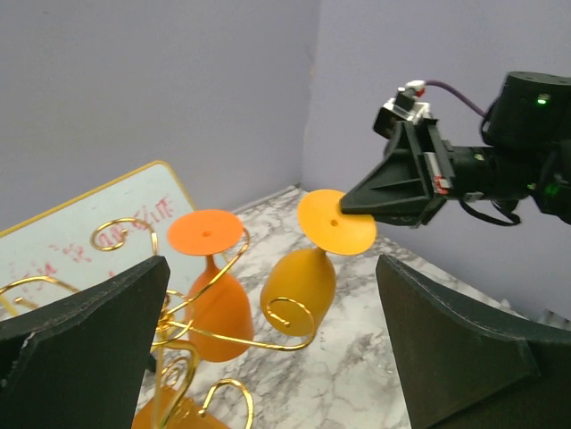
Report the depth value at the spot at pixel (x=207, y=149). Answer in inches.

33.3 in

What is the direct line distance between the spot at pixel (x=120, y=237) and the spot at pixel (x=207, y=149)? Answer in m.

0.340 m

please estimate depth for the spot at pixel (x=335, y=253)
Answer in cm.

29.2 cm

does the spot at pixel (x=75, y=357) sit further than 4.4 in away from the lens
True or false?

False

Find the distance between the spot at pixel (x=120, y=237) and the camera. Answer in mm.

583 mm

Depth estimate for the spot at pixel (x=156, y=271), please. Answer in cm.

13.5 cm

